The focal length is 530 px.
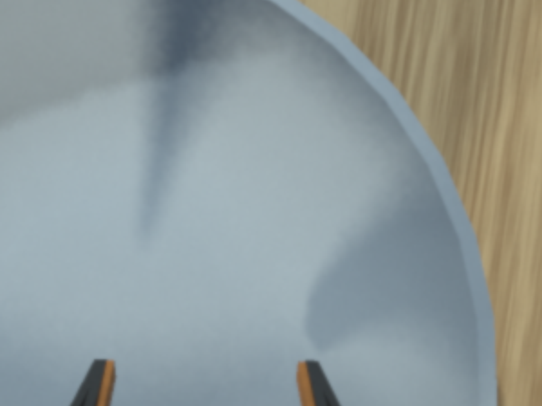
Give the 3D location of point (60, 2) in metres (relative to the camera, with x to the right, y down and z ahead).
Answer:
(-0.050, -0.048, 0.124)

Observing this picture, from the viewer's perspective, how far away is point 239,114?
5.27 inches

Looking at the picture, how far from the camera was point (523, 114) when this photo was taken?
0.486 ft

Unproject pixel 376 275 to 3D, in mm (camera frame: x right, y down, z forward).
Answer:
(24, 17, 124)

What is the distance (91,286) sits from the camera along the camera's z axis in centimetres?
14.3

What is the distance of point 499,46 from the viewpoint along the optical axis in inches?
5.92

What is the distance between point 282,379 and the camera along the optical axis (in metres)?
0.137

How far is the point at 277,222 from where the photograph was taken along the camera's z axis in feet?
0.455

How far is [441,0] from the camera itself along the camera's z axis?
15.2cm

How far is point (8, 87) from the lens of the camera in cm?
13.6

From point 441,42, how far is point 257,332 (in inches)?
3.64

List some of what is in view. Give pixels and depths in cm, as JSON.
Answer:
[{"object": "bowl", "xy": [76, 230], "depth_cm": 14.5}]
